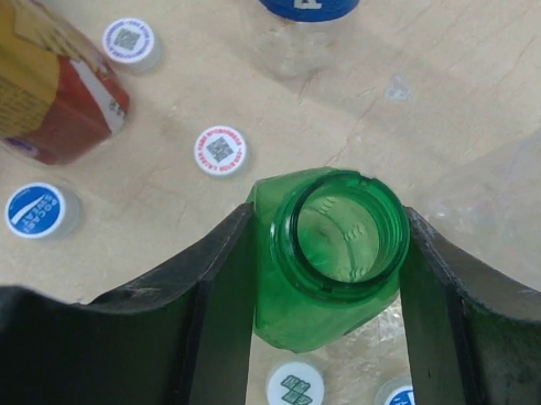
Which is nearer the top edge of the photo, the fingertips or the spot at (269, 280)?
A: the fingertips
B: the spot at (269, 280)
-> A
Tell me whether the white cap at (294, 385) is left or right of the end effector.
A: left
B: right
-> A
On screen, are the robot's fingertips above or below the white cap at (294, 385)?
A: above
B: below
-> A
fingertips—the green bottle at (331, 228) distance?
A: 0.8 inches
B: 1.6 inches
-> A
